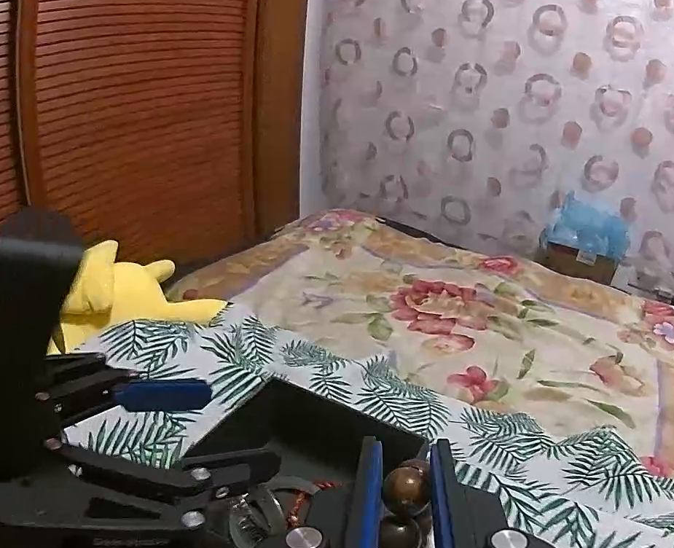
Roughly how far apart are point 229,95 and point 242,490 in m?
1.27

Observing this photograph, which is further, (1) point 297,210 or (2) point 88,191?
(1) point 297,210

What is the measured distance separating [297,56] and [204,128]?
3.922 feet

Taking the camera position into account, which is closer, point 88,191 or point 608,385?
point 608,385

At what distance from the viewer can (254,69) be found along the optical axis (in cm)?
127.9

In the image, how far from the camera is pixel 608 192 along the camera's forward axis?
1.67 metres

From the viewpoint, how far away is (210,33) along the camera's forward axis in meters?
1.10

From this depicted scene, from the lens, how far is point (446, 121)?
6.409 feet

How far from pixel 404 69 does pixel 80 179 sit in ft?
5.15

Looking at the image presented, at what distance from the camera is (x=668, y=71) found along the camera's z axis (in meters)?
1.33

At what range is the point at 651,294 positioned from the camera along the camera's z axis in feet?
5.36

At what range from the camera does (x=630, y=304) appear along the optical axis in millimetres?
1099

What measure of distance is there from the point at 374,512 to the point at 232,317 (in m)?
0.74

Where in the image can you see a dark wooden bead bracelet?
(400, 543)

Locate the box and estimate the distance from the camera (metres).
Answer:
(299, 412), 0.316 metres

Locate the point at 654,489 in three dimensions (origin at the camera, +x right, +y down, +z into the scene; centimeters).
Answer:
(35.0, 23.1, 36.3)

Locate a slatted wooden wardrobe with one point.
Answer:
(43,69)

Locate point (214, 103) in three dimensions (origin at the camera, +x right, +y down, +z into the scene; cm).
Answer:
(-36.1, -49.4, 120.0)

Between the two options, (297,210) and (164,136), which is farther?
(297,210)

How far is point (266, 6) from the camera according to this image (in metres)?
1.22
